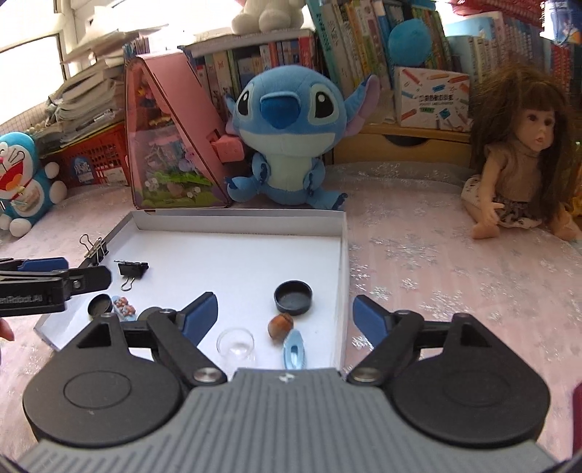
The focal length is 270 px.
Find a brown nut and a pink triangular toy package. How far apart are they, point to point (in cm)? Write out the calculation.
Brown nut: pixel (280, 326), depth ~ 20.7 cm
Pink triangular toy package: pixel (171, 145), depth ~ 35.9 cm
Difference in the image plane ~ 26.1 cm
Depth difference = 35.9 - 20.7 = 15.2 cm
Total distance = sqrt(difference in the image plane**2 + depth difference**2) = sqrt(26.1**2 + 15.2**2) = 30.2 cm
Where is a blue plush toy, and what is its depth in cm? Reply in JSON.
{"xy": [287, 134], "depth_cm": 30.4}
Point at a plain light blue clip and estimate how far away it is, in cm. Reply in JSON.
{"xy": [294, 350], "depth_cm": 19.6}
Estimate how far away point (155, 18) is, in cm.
39.7
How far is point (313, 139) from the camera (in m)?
0.311
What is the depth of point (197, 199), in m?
0.394
